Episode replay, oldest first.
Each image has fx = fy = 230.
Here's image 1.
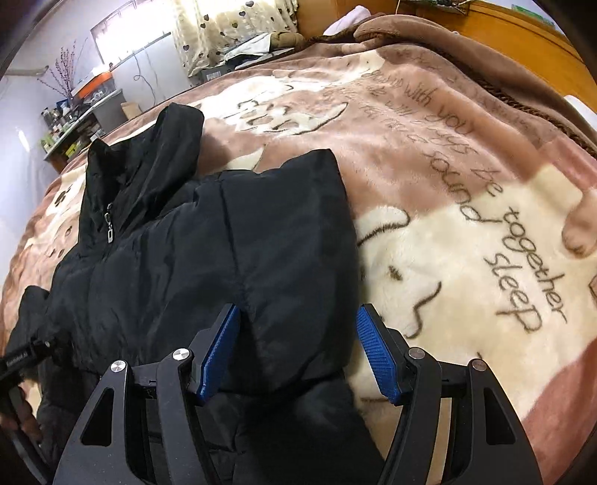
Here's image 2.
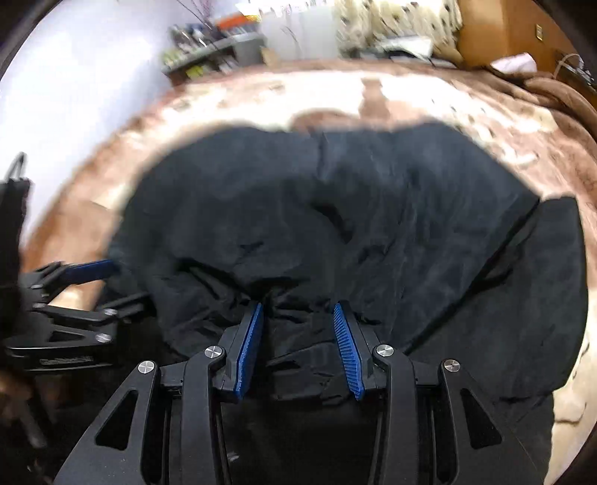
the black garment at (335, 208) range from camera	0.133 m
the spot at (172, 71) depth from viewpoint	1.233 m
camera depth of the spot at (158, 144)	0.441 m
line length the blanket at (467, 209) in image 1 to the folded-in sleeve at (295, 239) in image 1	0.188 m
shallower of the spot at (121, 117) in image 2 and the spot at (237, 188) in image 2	the spot at (237, 188) in image 2
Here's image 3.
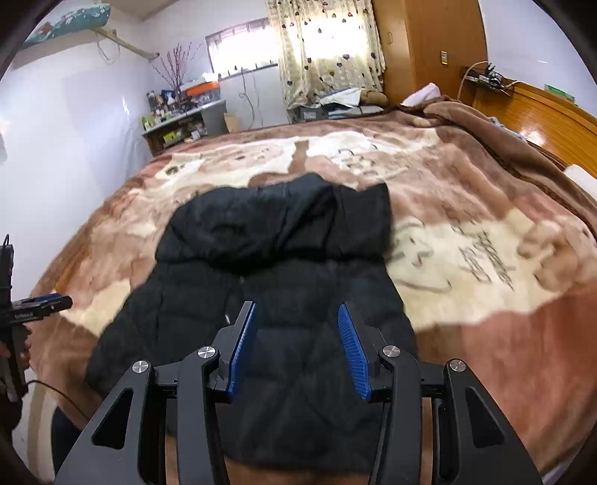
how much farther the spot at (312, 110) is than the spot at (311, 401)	1.369 m
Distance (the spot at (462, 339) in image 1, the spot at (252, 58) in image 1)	1.624 m
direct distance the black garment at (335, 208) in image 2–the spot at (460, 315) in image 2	0.103 m
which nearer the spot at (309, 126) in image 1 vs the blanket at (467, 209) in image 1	the blanket at (467, 209) in image 1
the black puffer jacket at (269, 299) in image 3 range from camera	0.332 m
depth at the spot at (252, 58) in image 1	1.047 m
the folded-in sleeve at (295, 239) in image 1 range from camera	0.160 m
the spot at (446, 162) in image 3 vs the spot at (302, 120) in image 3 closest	the spot at (446, 162) in image 3
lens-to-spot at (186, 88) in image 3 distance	1.538 m
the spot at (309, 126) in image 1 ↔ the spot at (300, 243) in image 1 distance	0.266 m
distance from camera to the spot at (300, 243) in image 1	0.157 m
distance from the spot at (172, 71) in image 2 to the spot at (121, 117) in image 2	0.600 m
